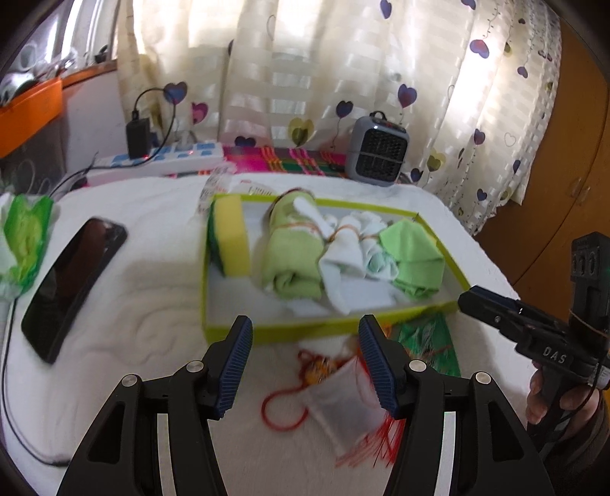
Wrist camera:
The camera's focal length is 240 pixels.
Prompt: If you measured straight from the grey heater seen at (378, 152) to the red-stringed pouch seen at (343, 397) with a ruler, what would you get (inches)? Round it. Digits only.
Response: 16

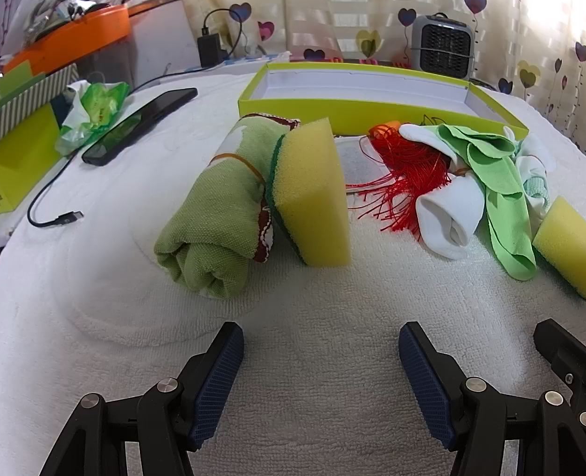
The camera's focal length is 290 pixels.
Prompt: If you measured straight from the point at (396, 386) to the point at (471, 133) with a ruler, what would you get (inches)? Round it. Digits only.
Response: 6

